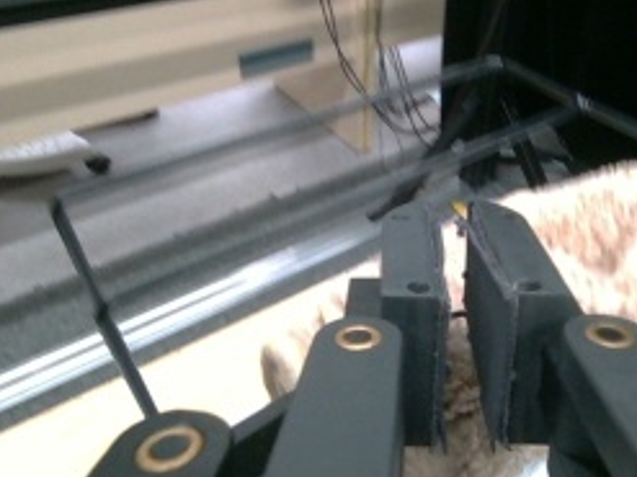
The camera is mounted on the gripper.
Input: Of the two, the spot at pixel (398, 24) and the cloth at (617, 243), which one is farther back?
a. the spot at pixel (398, 24) b. the cloth at (617, 243)
Output: a
Input: The spot at pixel (411, 259) is how far from the camera?
a. 0.26 m b. 0.15 m c. 0.08 m
Output: c
Input: Kindly provide the distance between the spot at pixel (393, 238) and the cloth at (617, 243).
a. 0.08 m b. 0.05 m c. 0.03 m
Output: a
Input: Which is further off, the spot at pixel (393, 163) or the spot at pixel (140, 21)?
a. the spot at pixel (393, 163) b. the spot at pixel (140, 21)
Output: a
Input: So how far away from us is the spot at pixel (473, 11) in this picture?
a. 4.94 m b. 2.55 m c. 1.31 m
Output: c
Input: Tell me the distance from the camera to the spot at pixel (393, 238).
a. 0.04 m b. 0.09 m c. 0.02 m
Output: b
